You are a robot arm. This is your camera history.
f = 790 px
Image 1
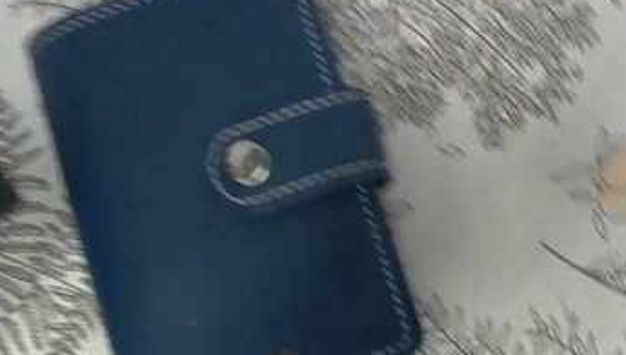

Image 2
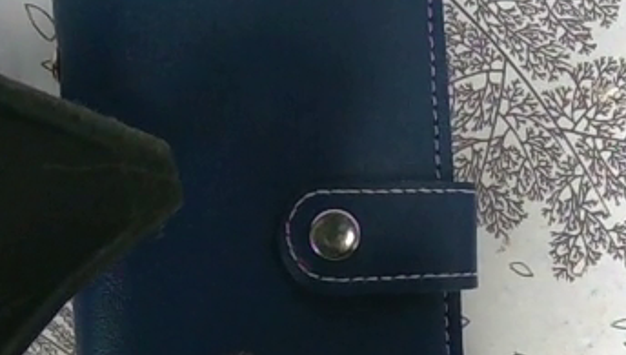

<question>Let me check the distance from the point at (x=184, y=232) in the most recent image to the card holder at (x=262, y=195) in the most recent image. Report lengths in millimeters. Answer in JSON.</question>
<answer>{"estimate_mm": 16}</answer>
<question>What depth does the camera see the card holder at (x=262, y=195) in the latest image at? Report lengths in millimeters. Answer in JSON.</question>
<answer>{"estimate_mm": 151}</answer>
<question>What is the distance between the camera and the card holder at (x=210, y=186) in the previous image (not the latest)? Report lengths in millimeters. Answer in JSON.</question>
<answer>{"estimate_mm": 191}</answer>
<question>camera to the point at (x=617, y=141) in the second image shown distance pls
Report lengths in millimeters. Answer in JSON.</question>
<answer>{"estimate_mm": 177}</answer>
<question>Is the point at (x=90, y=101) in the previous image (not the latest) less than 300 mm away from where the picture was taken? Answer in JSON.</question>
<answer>{"estimate": true}</answer>
